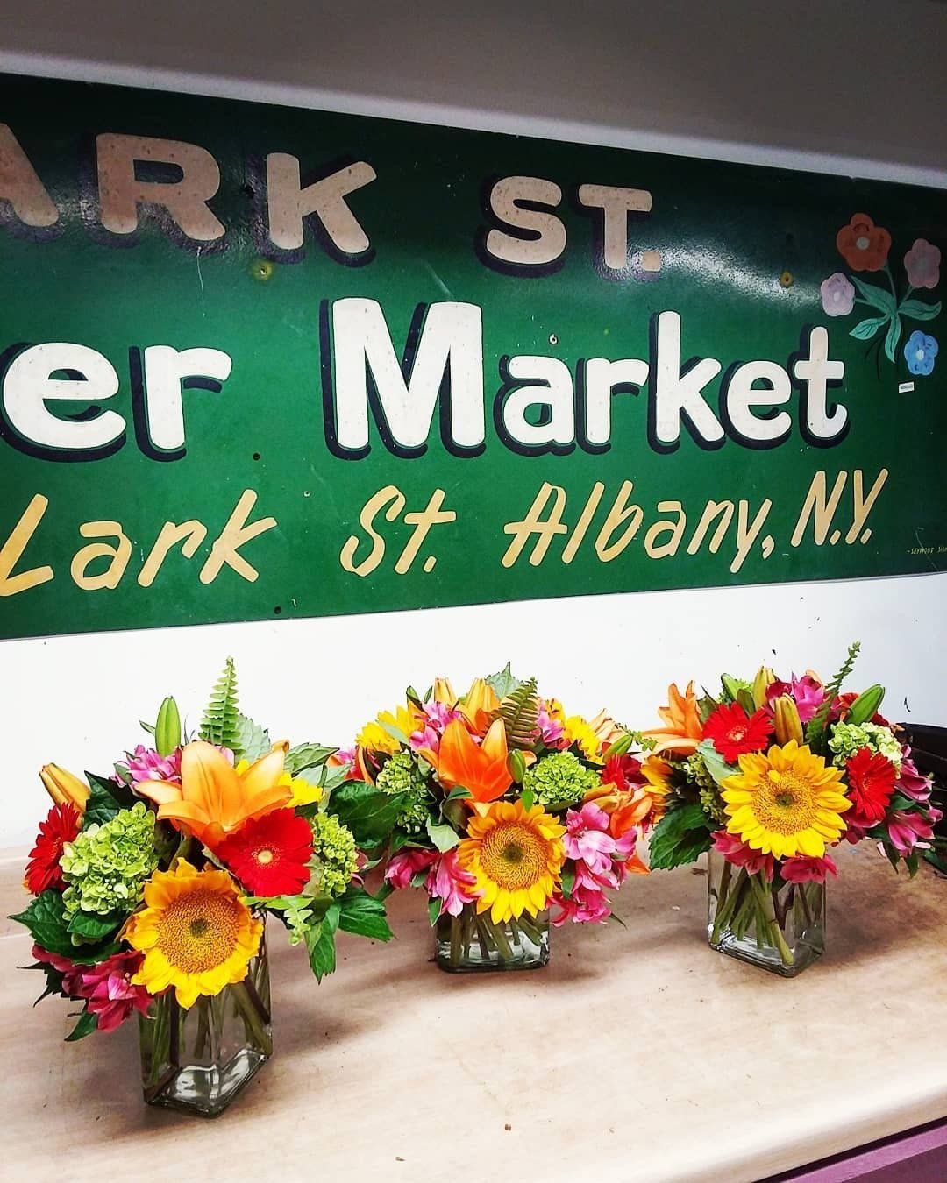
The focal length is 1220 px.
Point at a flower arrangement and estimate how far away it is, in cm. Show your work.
Location: (196, 882)
Edge pixels: (68, 1038), (314, 744)
Apparent size = sqrt((314 - 68)^2 + (1038 - 744)^2) = 383 px
Physical size: about 31.4 cm
Distance = focal length * physical size / apparent size = 1220 * 31.4 / 383 = 100.0 cm
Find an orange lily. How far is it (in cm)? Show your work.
Location: (219, 791)
Edge pixels: (144, 795), (289, 780)
Apparent size = sqrt((289 - 144)^2 + (795 - 780)^2) = 146 px
Physical size: about 12.0 cm
Distance = focal length * physical size / apparent size = 1220 * 12.0 / 146 = 100.3 cm
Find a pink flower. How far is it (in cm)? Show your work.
Location: (103, 986)
Edge pixels: (33, 953), (148, 1007)
Apparent size = sqrt((148 - 33)^2 + (1007 - 953)^2) = 127 px
Physical size: about 10.0 cm
Distance = focal length * physical size / apparent size = 1220 * 10.0 / 127 = 96.1 cm
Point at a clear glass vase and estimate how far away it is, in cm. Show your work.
Location: (206, 1044)
Edge pixels: (149, 1102), (267, 966)
Apparent size = sqrt((267 - 149)^2 + (1102 - 966)^2) = 180 px
Physical size: about 15.6 cm
Distance = focal length * physical size / apparent size = 1220 * 15.6 / 180 = 105.7 cm
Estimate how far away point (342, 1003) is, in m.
1.20
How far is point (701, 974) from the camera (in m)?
1.24
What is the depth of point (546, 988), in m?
1.22
